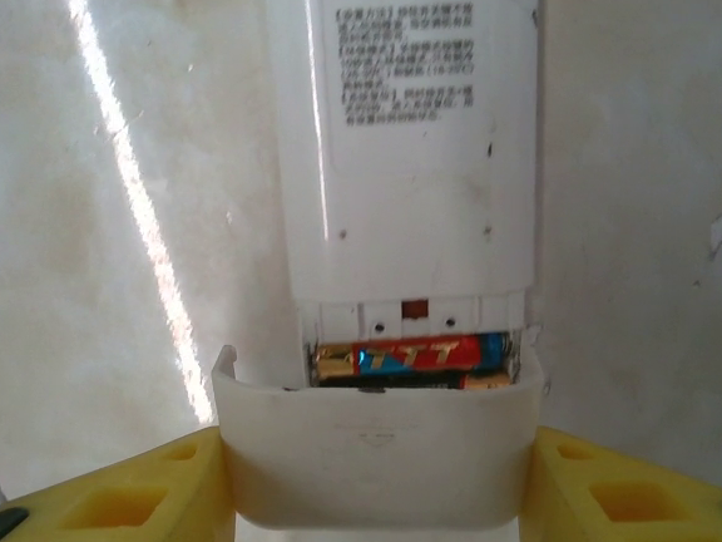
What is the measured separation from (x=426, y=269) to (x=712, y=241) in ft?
0.255

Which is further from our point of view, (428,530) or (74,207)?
(74,207)

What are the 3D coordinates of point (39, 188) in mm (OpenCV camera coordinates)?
(-73, -19, 112)

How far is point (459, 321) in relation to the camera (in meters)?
0.105

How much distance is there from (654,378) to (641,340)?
0.039ft

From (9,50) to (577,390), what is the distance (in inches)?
6.14

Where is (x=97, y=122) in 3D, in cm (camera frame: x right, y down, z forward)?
(-5.9, -3.3, 11.0)

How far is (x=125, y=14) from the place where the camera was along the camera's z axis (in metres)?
0.105

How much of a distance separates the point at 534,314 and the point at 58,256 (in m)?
0.116

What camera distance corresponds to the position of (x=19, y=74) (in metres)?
0.107

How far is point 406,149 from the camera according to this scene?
9.6 centimetres

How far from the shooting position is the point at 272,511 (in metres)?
0.086

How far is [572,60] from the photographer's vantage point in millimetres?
110

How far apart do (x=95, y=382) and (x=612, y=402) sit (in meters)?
0.134

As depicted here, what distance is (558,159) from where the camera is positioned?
0.378 feet

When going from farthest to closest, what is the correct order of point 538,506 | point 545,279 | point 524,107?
point 545,279 → point 524,107 → point 538,506

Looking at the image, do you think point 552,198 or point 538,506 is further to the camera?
point 552,198

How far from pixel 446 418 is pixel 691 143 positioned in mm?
93

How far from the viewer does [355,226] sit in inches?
3.91

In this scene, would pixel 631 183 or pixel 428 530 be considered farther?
pixel 631 183

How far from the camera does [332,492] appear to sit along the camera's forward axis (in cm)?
8.3

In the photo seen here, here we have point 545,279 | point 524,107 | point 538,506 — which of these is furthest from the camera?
point 545,279

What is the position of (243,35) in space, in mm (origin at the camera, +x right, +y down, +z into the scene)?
(-25, -51, 107)
